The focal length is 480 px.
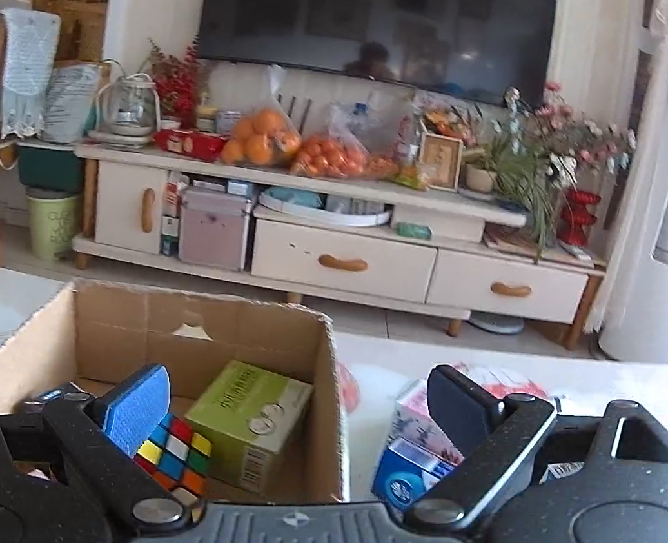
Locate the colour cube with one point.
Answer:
(173, 453)

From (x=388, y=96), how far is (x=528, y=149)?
471 mm

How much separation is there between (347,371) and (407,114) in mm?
1168

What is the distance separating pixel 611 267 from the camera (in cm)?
133.5

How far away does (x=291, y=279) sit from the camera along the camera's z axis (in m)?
1.363

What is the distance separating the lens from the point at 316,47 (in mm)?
1369

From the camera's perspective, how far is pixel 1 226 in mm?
1495

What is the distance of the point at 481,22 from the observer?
132.8cm

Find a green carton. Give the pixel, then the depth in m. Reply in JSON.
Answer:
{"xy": [251, 421], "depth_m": 0.299}

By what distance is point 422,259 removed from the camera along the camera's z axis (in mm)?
1339

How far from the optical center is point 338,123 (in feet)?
4.268

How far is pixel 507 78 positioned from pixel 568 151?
300mm

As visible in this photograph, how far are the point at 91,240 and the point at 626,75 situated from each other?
1881 millimetres

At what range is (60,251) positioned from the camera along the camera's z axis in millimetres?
1397

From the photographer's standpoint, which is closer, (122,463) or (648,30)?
(122,463)

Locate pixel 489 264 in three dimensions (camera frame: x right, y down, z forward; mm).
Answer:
(446, -18, 1343)

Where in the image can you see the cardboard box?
[328,402]

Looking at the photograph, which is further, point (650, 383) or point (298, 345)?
point (650, 383)

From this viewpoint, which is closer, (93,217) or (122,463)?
(122,463)

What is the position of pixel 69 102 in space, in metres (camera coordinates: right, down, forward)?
(-0.873, -0.561, 1.369)
